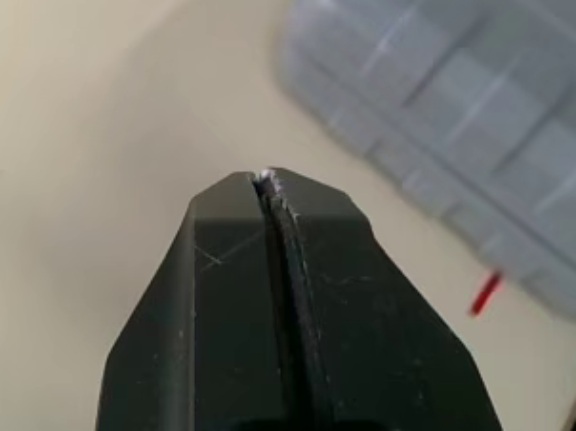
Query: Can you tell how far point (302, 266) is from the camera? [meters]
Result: Depth: 0.072 meters.
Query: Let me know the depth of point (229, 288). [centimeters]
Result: Point (229, 288) sits about 6.8 centimeters away.
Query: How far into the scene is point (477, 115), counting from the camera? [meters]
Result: Close to 0.178 meters.
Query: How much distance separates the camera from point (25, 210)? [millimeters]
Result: Roughly 171 millimeters from the viewpoint.
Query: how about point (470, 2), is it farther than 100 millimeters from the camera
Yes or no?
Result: yes
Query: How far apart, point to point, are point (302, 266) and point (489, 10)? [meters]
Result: ~0.135 meters
